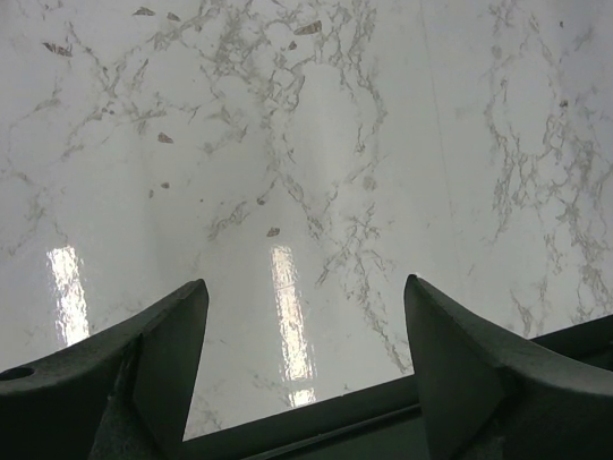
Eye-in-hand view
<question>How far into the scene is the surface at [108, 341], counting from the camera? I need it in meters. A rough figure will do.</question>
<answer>It's 0.09 meters away.</answer>
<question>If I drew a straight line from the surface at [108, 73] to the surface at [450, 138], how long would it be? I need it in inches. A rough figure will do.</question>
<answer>My estimate is 11 inches.</answer>
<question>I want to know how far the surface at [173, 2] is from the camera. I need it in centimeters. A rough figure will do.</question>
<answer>Approximately 32 centimeters.</answer>
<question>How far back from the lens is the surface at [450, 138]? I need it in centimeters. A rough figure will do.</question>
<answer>40 centimeters.</answer>
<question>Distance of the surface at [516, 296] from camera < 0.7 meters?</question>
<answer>Yes.</answer>
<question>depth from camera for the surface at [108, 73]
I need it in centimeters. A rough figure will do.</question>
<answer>That's 31 centimeters.</answer>
